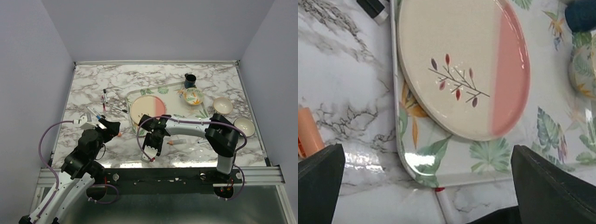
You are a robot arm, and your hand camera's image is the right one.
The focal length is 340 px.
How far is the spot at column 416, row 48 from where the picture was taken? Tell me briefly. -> 345 mm, roughly.
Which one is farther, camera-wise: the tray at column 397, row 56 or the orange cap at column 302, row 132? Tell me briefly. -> The farther one is the tray.
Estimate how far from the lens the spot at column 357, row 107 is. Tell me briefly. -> Around 303 mm.
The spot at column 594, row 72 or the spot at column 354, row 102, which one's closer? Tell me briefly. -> The closer one is the spot at column 354, row 102.
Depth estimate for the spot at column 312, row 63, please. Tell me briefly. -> I'd say 282 mm.
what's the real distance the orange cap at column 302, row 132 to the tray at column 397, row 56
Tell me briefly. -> The distance is about 120 mm.
